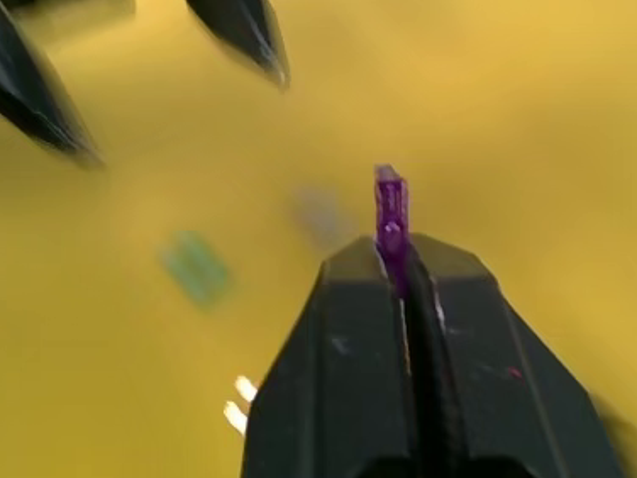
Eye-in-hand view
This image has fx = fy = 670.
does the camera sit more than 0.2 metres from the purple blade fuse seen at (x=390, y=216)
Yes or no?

no

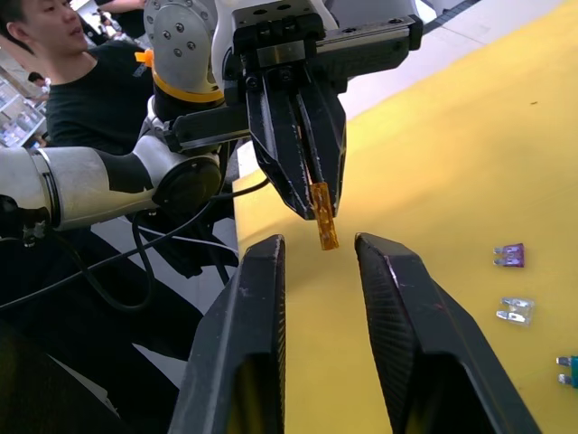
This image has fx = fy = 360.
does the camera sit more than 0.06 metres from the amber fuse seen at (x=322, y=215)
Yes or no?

yes

